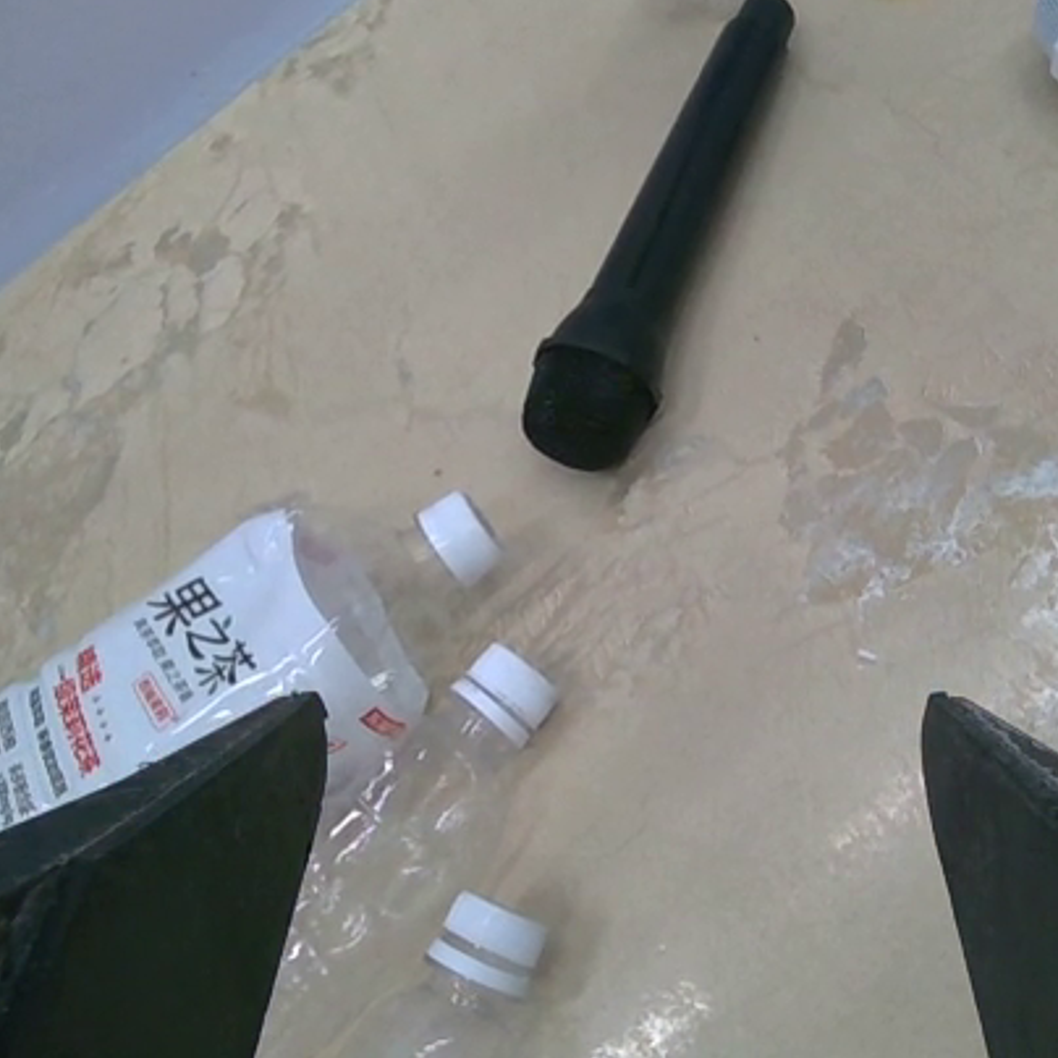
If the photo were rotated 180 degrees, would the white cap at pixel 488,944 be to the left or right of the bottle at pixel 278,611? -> left
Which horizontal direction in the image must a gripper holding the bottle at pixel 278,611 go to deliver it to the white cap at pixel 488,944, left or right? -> right
